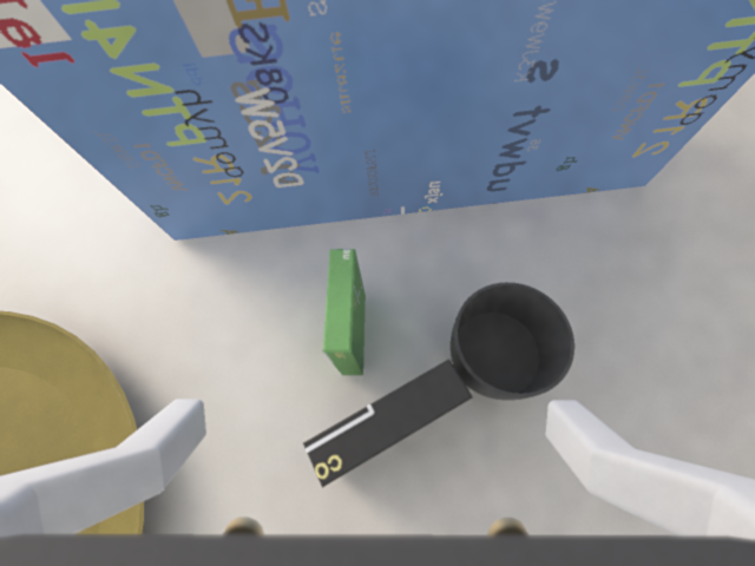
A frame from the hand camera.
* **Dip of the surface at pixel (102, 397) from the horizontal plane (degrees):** 22
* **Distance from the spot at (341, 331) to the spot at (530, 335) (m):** 0.094
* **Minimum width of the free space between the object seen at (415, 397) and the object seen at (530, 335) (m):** 0.005
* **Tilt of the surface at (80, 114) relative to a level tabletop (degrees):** 90
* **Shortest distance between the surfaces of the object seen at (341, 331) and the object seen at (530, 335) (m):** 0.038
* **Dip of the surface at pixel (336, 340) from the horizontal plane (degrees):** 0
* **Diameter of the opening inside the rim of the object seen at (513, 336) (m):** 0.043
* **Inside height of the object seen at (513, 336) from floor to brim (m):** 0.029
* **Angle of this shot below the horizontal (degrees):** 67
